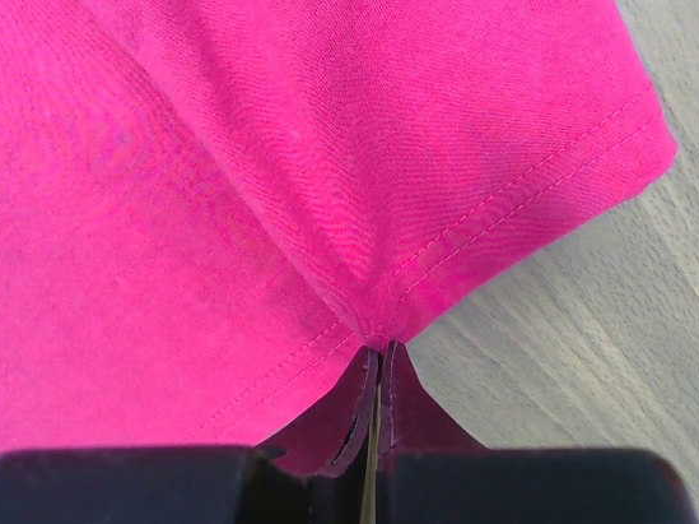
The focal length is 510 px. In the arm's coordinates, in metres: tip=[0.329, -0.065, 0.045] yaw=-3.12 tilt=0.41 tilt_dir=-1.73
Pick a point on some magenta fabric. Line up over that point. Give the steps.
Magenta fabric: at (255, 177)
Where the gripper would land: (382, 341)
Error right in the picture ≈ -0.033 m
Error up in the picture ≈ 0.051 m
Picture right, in the arm's axes = (cos(yaw), sin(yaw)) = (cos(-3.12), sin(-3.12)) = (-1.000, -0.022)
Picture up, in the arm's axes = (-sin(yaw), cos(yaw)) = (0.022, -1.000)
Move = error right · picture right + error up · picture up = -0.033 · (-1.000, -0.022) + 0.051 · (0.022, -1.000) = (0.034, -0.050) m
New position = tip + move = (0.329, -0.065) + (0.034, -0.050) = (0.363, -0.115) m
Length of the move = √(0.034² + (-0.050)²) = 0.060 m
Already lined up (within 0.02 m)? 0.060 ≥ 0.02, so no
